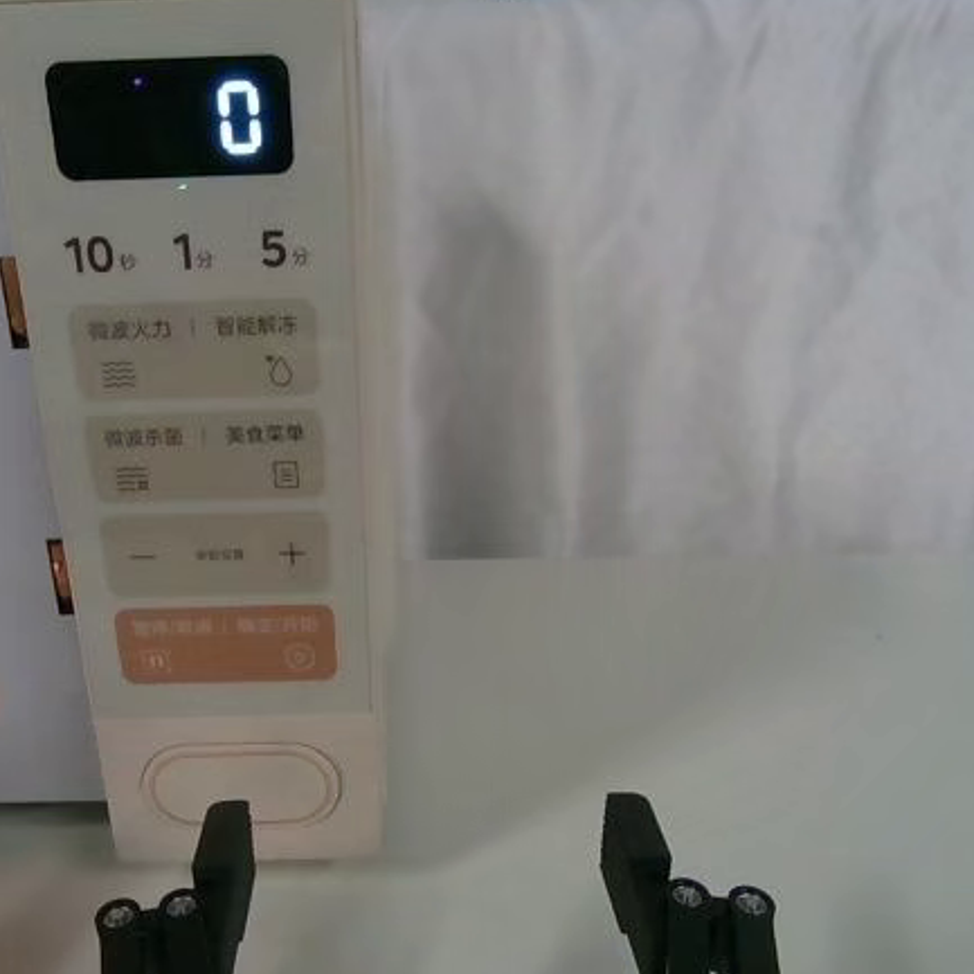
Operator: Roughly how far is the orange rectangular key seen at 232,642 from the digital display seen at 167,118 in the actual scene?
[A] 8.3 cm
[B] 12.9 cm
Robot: B
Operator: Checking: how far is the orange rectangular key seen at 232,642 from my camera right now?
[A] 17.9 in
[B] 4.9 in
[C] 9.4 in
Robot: C
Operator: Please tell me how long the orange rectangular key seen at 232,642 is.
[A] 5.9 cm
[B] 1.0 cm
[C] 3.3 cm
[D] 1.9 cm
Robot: A
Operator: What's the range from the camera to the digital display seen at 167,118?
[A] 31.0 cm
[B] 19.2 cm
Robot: B
